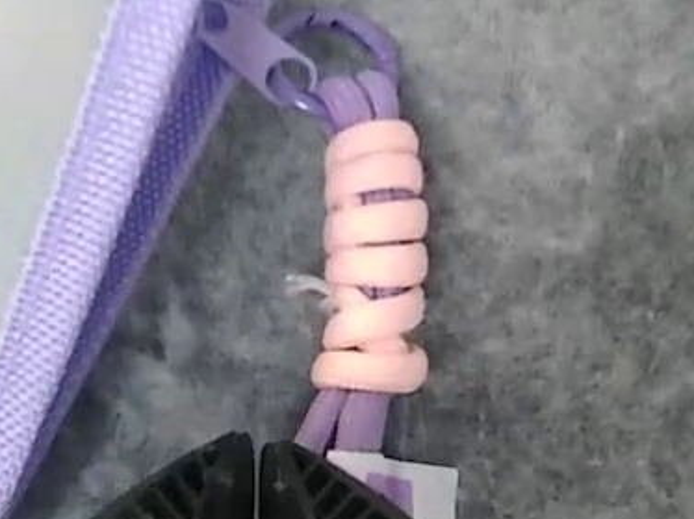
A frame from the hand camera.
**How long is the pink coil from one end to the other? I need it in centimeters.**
4 cm end to end.

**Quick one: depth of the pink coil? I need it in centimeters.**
Close to 13 cm.

